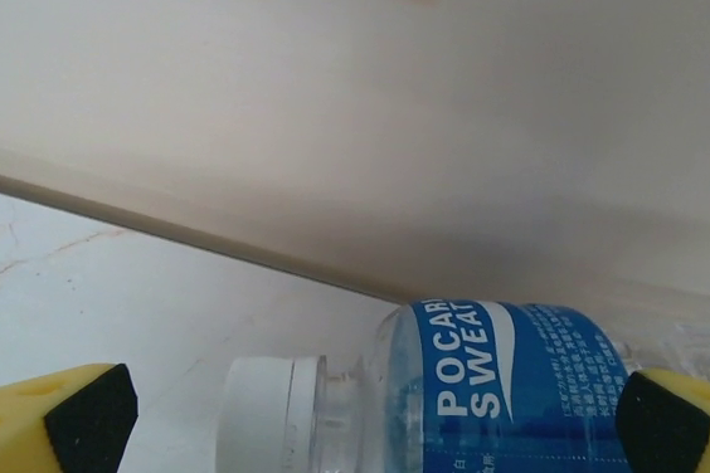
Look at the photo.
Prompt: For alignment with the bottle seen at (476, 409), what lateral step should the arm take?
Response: Roughly 0.8 in to the right.

